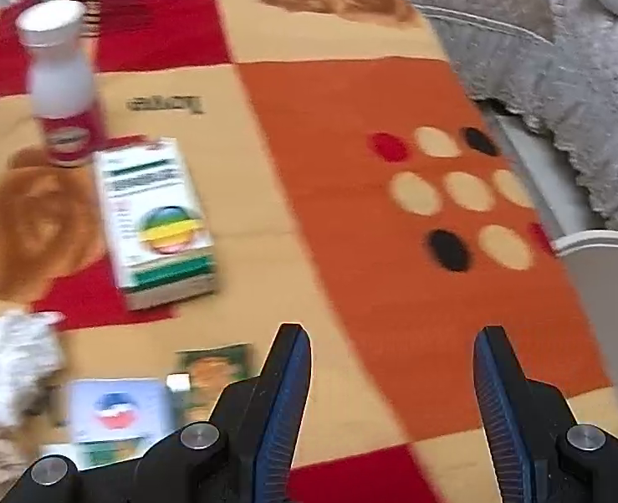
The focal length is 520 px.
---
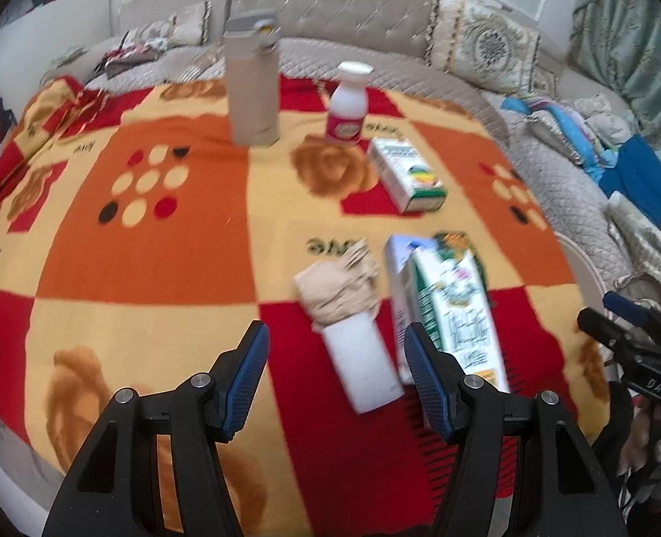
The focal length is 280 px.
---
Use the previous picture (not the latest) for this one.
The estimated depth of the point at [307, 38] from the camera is 455 millimeters.
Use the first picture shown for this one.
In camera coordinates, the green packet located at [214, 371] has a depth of 236 millimeters.
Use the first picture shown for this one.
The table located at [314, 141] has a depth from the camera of 368 millimeters.
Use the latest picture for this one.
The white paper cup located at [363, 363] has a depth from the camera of 151 millimeters.
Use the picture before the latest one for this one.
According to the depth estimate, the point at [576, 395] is 258 millimeters from the camera.
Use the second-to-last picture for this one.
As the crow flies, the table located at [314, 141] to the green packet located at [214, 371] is 195 millimeters.
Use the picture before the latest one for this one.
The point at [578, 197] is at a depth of 1061 millimeters.
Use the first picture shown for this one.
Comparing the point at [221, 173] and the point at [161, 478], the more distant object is the point at [221, 173].
